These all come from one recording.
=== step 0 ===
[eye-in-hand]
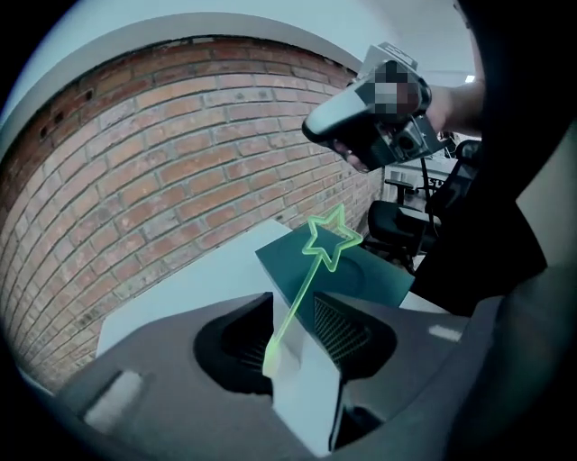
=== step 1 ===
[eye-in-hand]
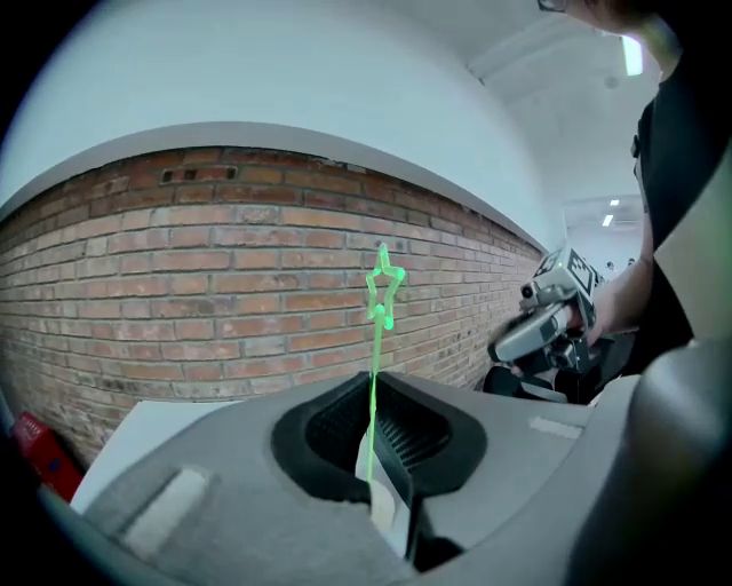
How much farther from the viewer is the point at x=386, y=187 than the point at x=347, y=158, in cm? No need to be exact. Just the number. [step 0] 117
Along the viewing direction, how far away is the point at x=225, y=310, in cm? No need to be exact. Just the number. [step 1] 36
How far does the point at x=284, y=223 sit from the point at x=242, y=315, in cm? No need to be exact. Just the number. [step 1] 26
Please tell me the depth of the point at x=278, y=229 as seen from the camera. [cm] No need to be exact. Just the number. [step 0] 48
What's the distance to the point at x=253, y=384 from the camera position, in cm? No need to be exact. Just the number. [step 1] 40
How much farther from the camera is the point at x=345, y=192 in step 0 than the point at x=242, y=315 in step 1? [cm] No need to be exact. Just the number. 44
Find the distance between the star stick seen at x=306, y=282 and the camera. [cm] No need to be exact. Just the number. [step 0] 19
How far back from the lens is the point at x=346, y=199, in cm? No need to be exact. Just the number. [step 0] 86
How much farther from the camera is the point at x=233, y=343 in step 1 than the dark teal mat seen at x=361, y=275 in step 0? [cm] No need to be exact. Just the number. 19
